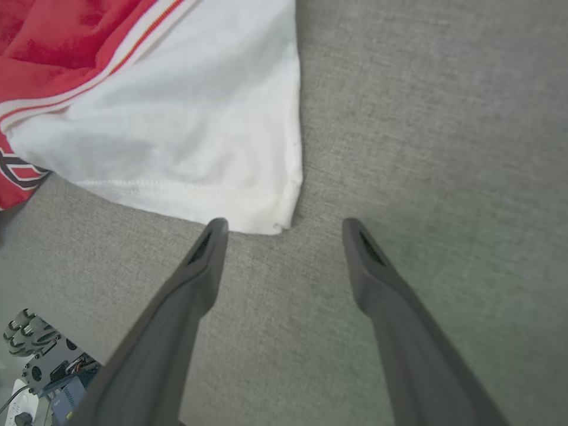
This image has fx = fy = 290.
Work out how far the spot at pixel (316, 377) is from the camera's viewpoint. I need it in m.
0.127
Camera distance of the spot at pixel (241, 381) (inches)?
5.5
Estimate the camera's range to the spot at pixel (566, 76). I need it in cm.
9.7
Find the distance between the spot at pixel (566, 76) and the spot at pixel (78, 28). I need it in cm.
20.9
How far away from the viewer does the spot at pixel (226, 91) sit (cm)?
12.2
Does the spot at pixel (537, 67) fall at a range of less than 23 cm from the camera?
yes
